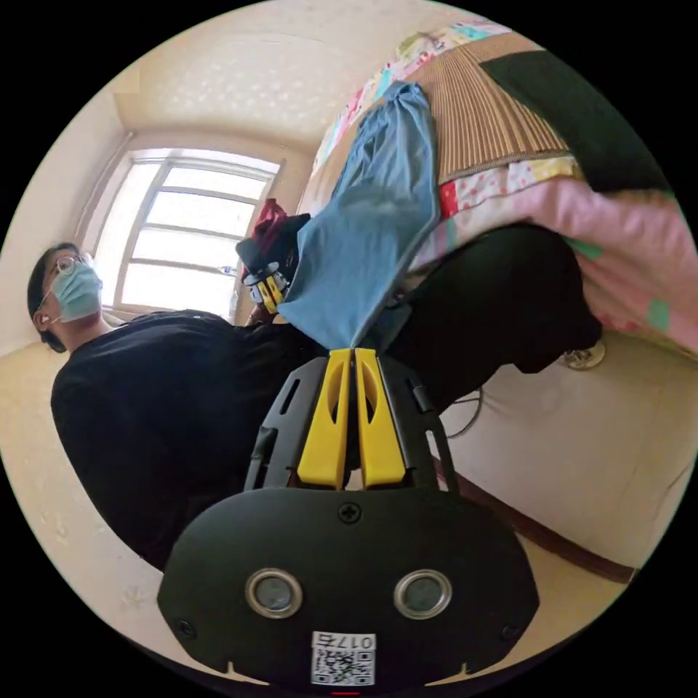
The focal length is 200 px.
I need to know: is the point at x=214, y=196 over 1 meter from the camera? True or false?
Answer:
true
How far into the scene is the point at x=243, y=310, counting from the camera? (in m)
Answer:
2.21
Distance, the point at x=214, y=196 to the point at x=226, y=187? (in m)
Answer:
0.19
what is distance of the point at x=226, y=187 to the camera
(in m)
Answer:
1.75
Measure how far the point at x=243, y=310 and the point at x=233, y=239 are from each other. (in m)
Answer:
0.88
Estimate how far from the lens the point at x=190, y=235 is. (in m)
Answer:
1.77
